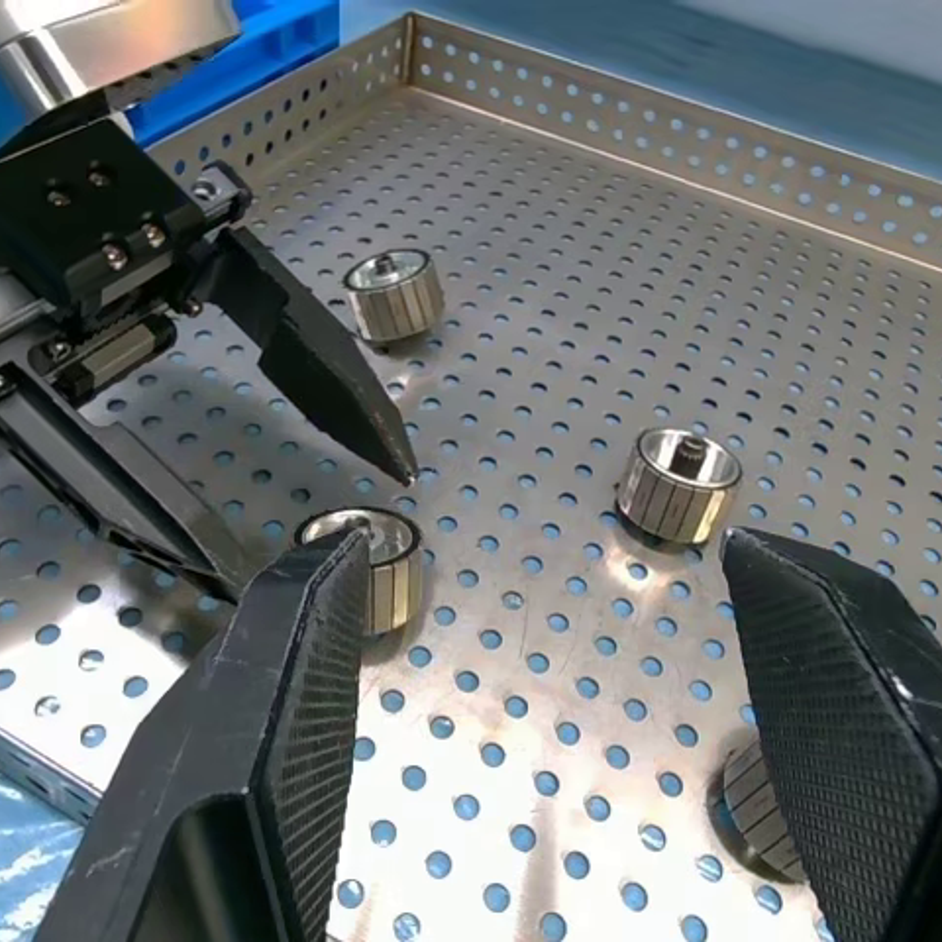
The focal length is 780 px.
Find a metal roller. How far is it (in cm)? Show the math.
Position in the image: (676, 491)
Endpoints: (657, 537), (699, 435)
Size in the image = √((699 - 657)² + (537 - 435)²) = 110 px
Physical size ≈ 3.5 cm
Depth = focal length × physical size / size in the image = 780 × 3.5 / 110 = 24.8 cm
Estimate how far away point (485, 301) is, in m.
0.32
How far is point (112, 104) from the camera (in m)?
0.14
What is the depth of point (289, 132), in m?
0.38
